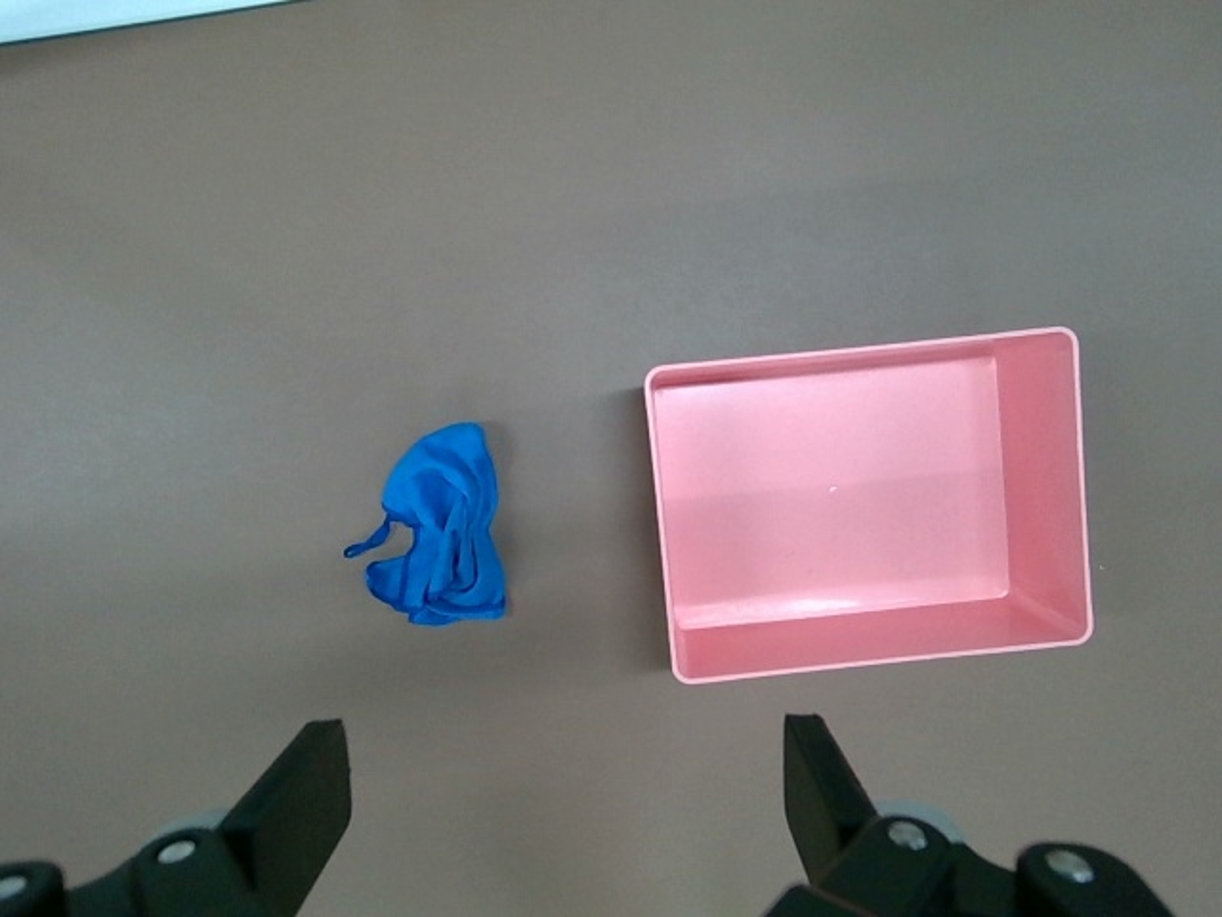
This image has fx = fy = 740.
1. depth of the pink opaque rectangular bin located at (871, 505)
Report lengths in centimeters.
64.5 cm
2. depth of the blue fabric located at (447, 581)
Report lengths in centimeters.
61.9 cm
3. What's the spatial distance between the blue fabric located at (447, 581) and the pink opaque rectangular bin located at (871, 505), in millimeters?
370 mm
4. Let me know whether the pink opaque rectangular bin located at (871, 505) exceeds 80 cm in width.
nope
